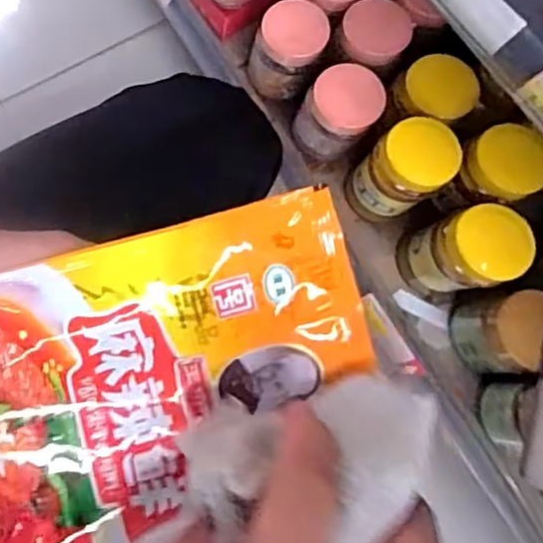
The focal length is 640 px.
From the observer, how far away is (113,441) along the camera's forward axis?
258mm

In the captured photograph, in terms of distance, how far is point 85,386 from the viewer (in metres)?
0.255

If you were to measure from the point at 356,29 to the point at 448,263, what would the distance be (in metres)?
0.257

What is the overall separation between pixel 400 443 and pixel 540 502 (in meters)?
0.592

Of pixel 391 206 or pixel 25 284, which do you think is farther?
pixel 391 206

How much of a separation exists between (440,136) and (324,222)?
0.411 m

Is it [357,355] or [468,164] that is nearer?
[357,355]

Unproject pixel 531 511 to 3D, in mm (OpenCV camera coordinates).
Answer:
(243, 226, 769)

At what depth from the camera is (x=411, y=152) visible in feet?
2.081

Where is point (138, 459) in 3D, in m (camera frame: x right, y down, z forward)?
(-0.054, 0.072, 0.263)

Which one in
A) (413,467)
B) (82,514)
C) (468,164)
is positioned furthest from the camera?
(468,164)

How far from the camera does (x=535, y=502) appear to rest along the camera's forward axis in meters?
0.764

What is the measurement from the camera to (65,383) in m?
0.251

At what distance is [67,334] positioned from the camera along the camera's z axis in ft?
0.812

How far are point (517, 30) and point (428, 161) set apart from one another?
20.6cm

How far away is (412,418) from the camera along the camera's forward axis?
0.241 meters

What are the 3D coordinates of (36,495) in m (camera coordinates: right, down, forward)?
(-0.093, 0.086, 0.257)

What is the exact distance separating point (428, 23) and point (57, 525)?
2.089 ft

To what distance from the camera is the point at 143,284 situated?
24.7cm

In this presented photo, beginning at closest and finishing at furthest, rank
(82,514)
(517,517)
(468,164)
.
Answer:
(82,514) → (468,164) → (517,517)

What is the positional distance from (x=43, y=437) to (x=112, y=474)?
0.030 m

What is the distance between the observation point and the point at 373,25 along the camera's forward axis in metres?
0.689

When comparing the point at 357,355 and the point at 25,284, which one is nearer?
the point at 25,284
